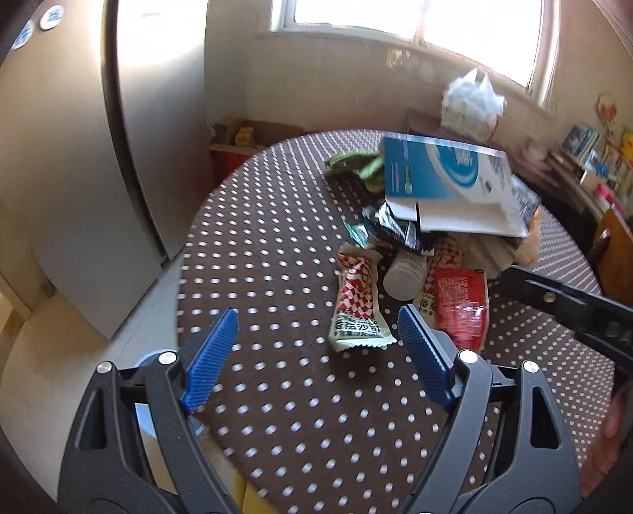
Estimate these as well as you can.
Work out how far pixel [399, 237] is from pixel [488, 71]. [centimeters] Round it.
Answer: Best guess: 133 centimeters.
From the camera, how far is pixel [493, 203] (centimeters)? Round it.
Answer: I'd say 15 centimeters.
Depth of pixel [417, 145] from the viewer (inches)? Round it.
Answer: That's 7 inches.
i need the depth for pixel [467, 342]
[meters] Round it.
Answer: I'd say 0.12 meters.
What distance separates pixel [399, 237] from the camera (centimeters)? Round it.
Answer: Roughly 16 centimeters.
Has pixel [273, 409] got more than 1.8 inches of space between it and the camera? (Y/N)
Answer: Y
